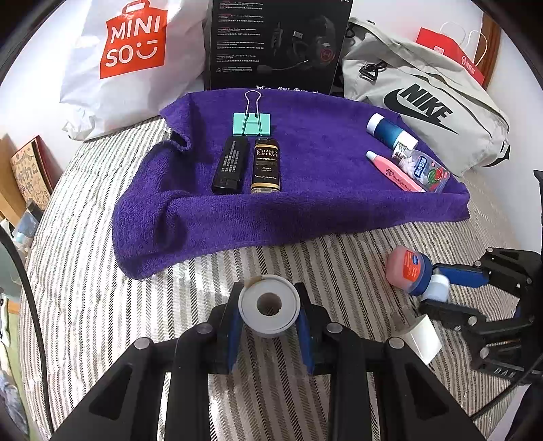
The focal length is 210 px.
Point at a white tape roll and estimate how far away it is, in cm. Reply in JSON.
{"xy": [268, 304], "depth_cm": 10.4}
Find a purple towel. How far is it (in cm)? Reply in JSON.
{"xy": [168, 218], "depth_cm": 10.9}
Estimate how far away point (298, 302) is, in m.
0.10
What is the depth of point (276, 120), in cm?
23.7
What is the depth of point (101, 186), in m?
0.16
